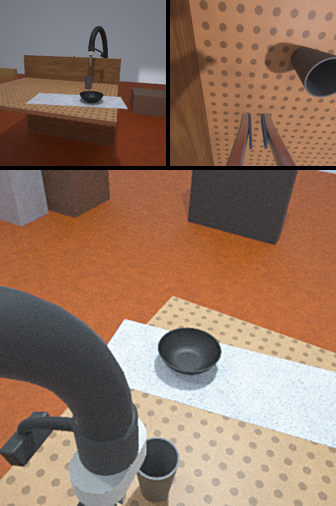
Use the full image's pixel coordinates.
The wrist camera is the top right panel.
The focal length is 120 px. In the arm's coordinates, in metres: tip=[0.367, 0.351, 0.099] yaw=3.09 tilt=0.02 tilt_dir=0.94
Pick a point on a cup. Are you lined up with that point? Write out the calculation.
Cup: at (323, 73)
Where the gripper would land: (251, 58)
Gap right in the image ≈ 0.149 m
Gap up in the image ≈ -0.012 m
Image right, in the arm's axes = (cos(yaw), sin(yaw)) = (cos(3.09), sin(3.09)) = (-0.999, 0.052)
Image up, in the arm's axes = (-sin(yaw), cos(yaw)) = (-0.052, -0.999)
Move = gap right × image right + gap up × image up = 0.149 × (-0.999, 0.052) + (-0.012) × (-0.052, -0.999) = (-0.148, 0.020) m
Goal = tip + move = (0.367, 0.351) + (-0.148, 0.020) = (0.219, 0.371) m
Distance to move = √((-0.148)² + 0.020²) = 0.149 m
Lined up (within 0.02 m)? 0.149 ≥ 0.02, so no
